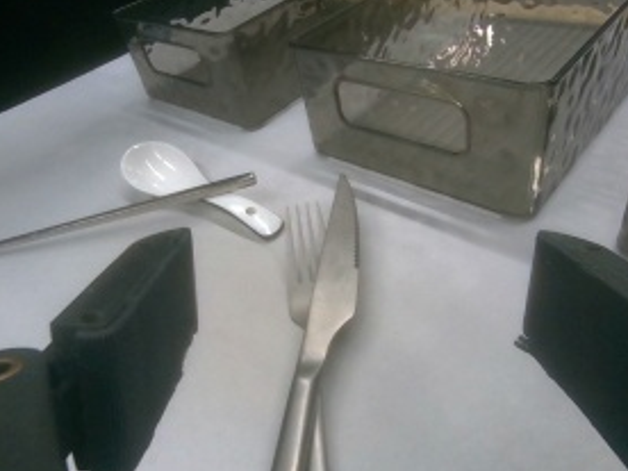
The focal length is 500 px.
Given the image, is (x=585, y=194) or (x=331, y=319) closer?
(x=331, y=319)

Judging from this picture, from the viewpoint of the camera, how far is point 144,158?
1.113 ft

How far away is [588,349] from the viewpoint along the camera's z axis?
0.083 m

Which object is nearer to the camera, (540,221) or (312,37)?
(540,221)

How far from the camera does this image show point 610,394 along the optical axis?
0.078m

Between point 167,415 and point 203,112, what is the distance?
0.264 meters

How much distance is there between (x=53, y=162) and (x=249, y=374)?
0.918 feet

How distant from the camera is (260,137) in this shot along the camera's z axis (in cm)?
36.5

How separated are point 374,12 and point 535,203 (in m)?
0.177

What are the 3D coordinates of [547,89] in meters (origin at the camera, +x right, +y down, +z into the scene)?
(0.097, -0.061, 0.203)

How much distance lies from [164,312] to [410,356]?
147mm

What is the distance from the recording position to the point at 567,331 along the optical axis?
0.088 m

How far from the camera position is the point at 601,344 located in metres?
0.080

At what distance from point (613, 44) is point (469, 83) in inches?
3.76

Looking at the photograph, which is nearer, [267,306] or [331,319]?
[331,319]

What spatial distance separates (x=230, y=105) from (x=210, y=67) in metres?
0.031

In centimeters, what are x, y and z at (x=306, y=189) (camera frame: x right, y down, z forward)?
(-0.5, -2.8, 30.8)

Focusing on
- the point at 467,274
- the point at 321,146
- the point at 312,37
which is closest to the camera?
the point at 467,274

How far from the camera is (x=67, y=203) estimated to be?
345 mm

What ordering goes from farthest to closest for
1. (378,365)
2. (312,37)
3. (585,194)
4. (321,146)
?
(321,146), (312,37), (585,194), (378,365)

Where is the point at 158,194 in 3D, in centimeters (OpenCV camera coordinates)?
(-10.2, -2.7, 32.4)

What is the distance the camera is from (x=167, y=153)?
34.1 centimetres

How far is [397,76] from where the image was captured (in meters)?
0.244
